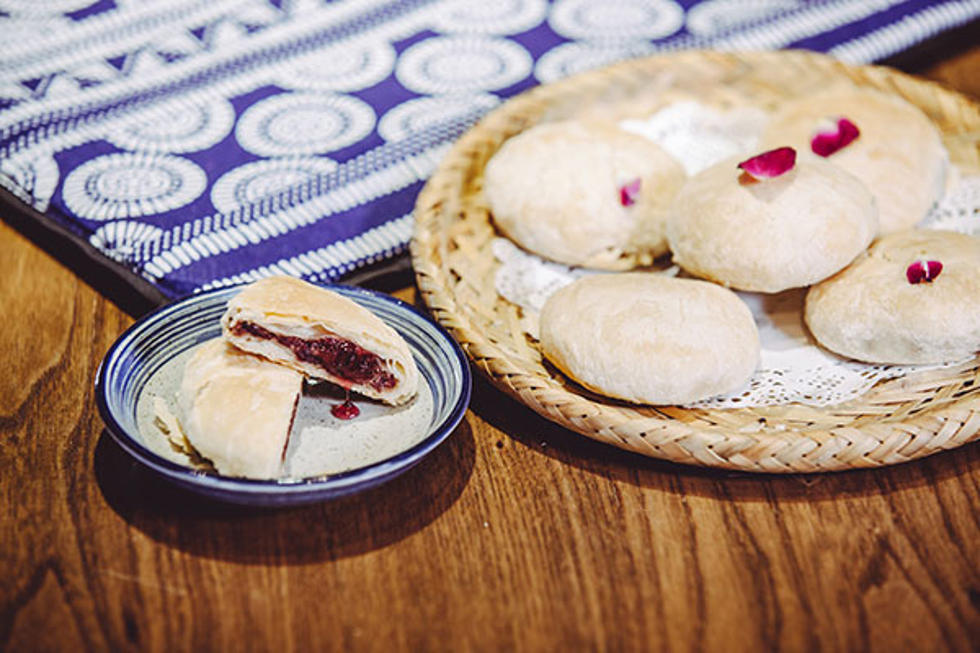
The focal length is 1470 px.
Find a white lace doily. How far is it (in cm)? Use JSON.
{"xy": [770, 312], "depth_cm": 57.2}
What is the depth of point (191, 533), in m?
0.482
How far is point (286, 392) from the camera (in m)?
0.487
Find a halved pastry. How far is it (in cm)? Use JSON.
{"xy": [322, 337], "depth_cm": 50.0}
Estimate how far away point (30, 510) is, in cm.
48.7
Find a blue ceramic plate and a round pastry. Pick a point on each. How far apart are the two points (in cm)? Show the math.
Blue ceramic plate: at (203, 325), depth ≈ 53.0 cm
Round pastry: at (650, 337), depth ≈ 50.8 cm
Gap across the image ≈ 15.9 cm
Depth gap = 53.0 − 50.8 = 2.2 cm
Distance = √(gap across the image² + depth gap²) = √(15.9² + 2.2²) = 16.1 cm
